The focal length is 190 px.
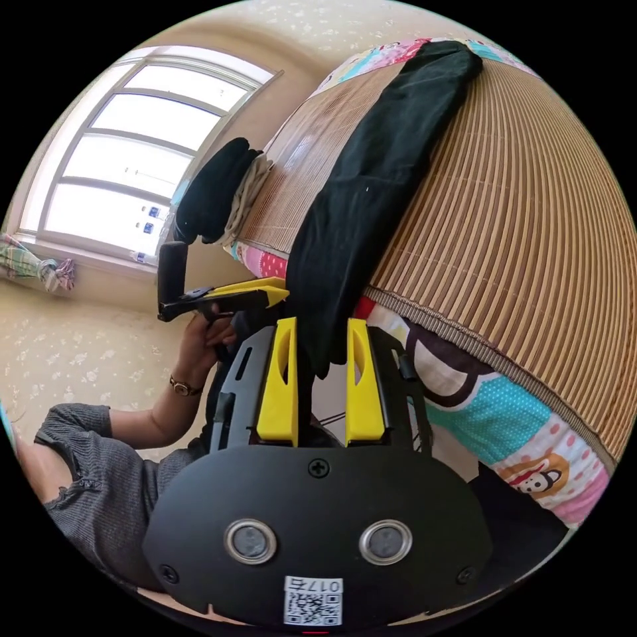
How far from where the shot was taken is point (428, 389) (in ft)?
0.435

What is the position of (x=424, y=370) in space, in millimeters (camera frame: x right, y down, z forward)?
(90, 38, 135)

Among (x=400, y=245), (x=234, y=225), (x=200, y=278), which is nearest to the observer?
(x=400, y=245)

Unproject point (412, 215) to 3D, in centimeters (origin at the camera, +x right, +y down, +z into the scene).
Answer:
(9.4, -10.6, 14.8)

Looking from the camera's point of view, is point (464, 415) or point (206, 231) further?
point (206, 231)

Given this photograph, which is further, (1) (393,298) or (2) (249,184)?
(2) (249,184)

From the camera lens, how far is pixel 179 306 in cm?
20.4

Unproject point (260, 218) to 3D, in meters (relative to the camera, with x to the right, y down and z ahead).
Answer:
(-0.156, -0.296, 0.458)

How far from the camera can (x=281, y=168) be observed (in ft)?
1.480

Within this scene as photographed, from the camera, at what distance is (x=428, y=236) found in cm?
13.6

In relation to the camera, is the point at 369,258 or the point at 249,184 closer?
the point at 369,258

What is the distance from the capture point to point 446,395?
119 mm

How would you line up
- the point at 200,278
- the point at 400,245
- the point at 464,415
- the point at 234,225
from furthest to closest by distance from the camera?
1. the point at 200,278
2. the point at 234,225
3. the point at 400,245
4. the point at 464,415

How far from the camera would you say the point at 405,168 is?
0.137 meters

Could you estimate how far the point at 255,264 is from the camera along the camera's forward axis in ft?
1.352

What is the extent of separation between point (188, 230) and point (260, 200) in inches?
10.21

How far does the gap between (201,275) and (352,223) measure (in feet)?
5.014

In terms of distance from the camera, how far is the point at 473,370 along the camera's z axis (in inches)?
4.02

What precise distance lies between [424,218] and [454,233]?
3.4 cm

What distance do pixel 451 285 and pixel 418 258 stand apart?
0.129 feet

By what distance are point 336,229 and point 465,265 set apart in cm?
14.3

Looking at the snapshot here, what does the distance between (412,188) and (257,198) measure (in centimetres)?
57.1

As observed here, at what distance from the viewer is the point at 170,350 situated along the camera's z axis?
1.042 metres
